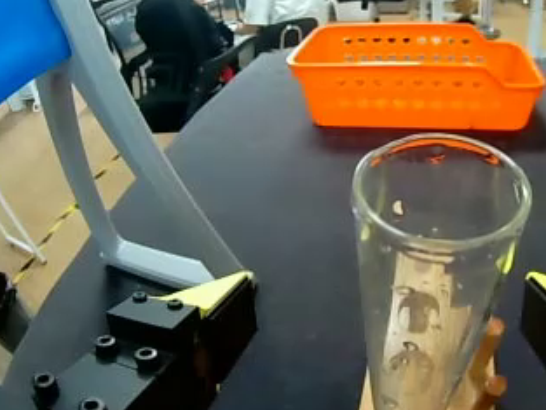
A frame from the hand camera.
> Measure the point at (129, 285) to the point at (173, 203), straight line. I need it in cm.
Just about 14.1 cm.
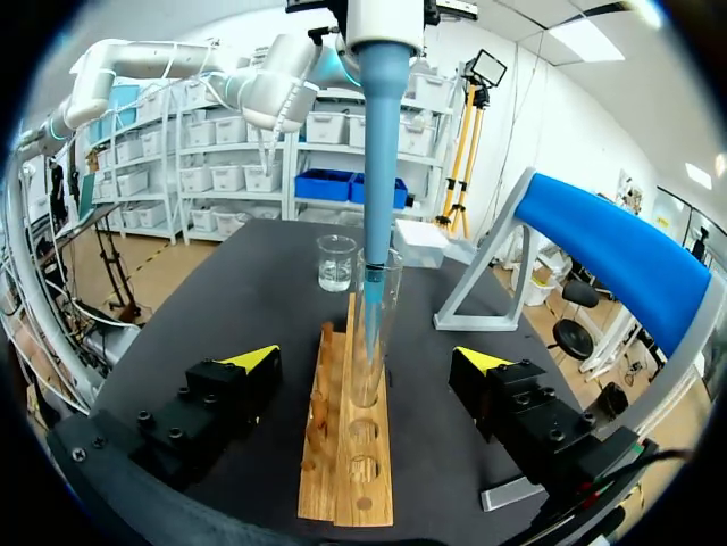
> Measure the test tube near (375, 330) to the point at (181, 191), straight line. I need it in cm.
Just about 248.2 cm.
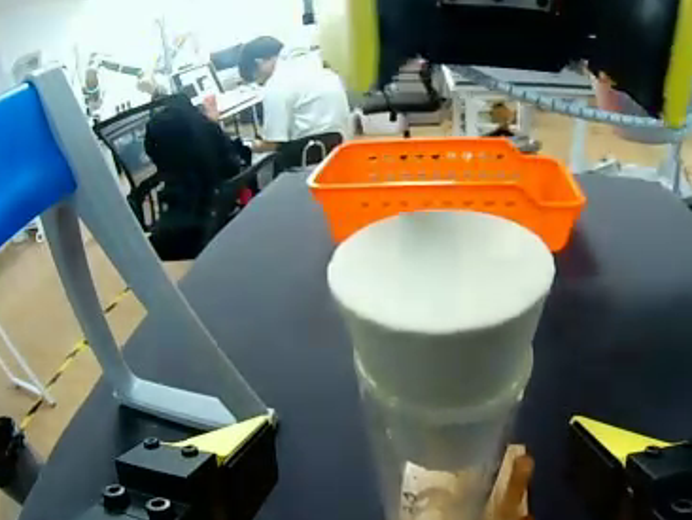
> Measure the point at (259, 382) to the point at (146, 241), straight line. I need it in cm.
Just about 16.6 cm.
